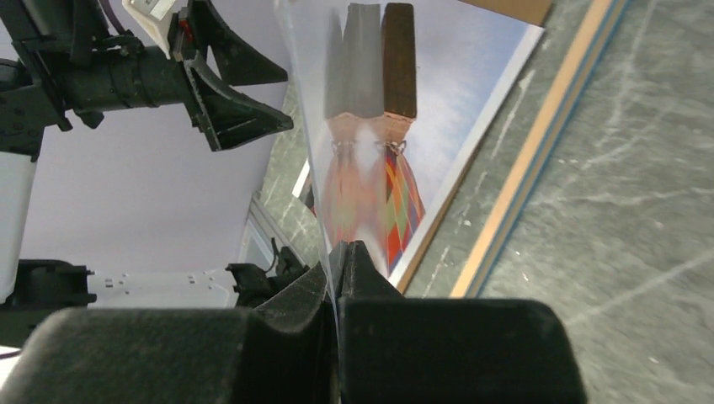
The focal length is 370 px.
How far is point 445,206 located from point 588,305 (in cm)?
18.2

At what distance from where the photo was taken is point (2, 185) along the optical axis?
0.335 meters

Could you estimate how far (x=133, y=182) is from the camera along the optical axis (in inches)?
27.78

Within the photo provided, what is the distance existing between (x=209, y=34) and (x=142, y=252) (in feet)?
1.951

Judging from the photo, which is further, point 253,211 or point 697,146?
point 253,211

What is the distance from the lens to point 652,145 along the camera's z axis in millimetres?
293

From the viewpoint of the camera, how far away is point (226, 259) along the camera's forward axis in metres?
0.933

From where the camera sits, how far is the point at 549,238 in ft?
1.162

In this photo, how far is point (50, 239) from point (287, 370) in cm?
85.2

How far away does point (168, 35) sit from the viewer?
0.317 m

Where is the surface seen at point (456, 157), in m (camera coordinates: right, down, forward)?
(0.111, -0.051, 0.437)

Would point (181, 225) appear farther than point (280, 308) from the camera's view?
Yes

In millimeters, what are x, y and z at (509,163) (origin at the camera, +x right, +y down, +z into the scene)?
(155, -39, 387)

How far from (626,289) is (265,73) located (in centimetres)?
42.6

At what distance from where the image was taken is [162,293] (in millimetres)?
513

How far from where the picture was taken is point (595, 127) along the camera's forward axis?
0.325 metres

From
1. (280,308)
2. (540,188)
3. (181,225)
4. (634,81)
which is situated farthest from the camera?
(181,225)
